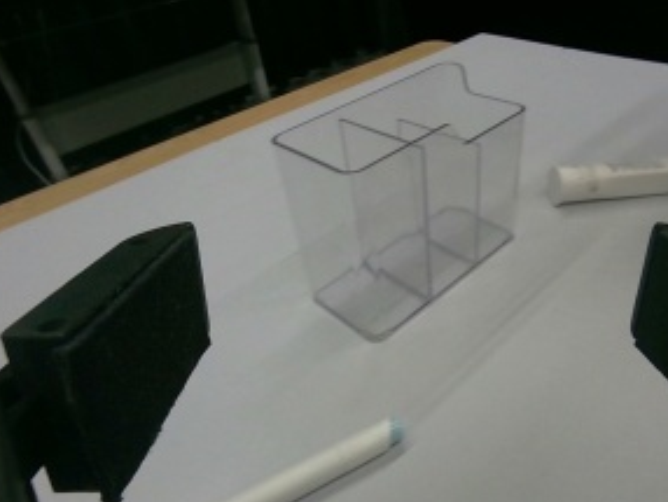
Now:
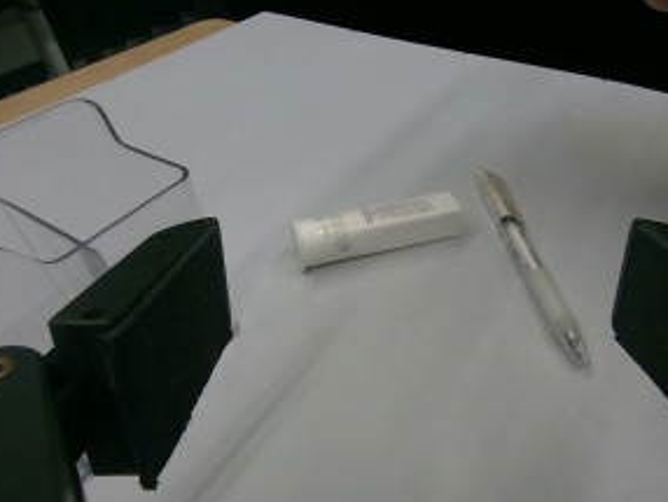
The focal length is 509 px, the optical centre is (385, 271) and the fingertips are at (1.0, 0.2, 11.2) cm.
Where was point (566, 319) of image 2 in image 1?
out of view
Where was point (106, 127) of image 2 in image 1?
[462, 81]
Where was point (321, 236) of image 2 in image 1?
[576, 179]
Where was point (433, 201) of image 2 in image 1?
[664, 162]
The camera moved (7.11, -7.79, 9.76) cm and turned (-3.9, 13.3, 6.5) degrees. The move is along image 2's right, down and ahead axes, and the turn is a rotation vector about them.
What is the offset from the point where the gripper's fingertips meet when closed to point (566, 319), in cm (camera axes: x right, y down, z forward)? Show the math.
Same point in image 1: out of view, so can't triangulate
Depth: about 23.0 cm
Right of the camera = (x - centre x) * depth / focal length = (566 - 385) * 23.0 / 509 = 8.2 cm
Down from the camera = (y - centre y) * depth / focal length = (319 - 271) * 23.0 / 509 = 2.2 cm
From the fingertips = (right, down, depth) - fingertips = (8.2, 2.2, 23.0) - (1.0, 0.2, 11.2) = (7.2, 2.0, 11.8) cm
Would closing now pinch that exact spot? no
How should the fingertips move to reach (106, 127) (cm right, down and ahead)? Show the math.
Same point in image 1: (462, 81)
Lens distortion: small
With the camera's turn undone = (462, 81) rotated by (3.9, -13.3, -6.5) degrees = (319, 40)
Parallax in x = 319 - 106 = 213 px
Pixels from centre = 319 - 385 = -66 px
Depth = (focal length * move right - pixels from centre * move ahead) / parallax = (509 * 7.11 - (-66) * 9.76) / 213 = (3618.99 - (-644.16)) / 213 = 4263.15 / 213 = 20.0 cm
Right of the camera = (x - centre x) * depth / focal length = (106 - 385) * 20.0 / 509 = -11.0 cm
Down from the camera = (y - centre y) * depth / focal length = (127 - 271) * 20.0 / 509 = -5.7 cm
From the fingertips = (right, down, depth) - fingertips = (-11.0, -5.7, 20.0) - (1.0, 0.2, 11.2) = (-12.0, -5.9, 8.8) cm
Would closing now pinch that exact spot? no
